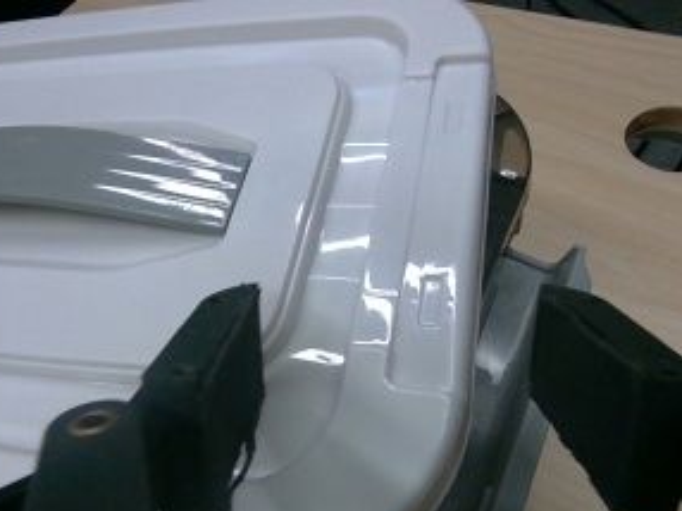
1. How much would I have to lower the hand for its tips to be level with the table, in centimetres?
13.4 centimetres
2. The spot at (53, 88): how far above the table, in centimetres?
13.0 centimetres
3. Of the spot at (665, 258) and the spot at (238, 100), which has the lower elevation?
The spot at (665, 258)
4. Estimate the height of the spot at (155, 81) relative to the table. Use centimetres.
13.2 centimetres
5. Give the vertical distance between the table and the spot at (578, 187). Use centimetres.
0.0 centimetres
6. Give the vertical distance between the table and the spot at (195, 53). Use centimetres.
13.3 centimetres
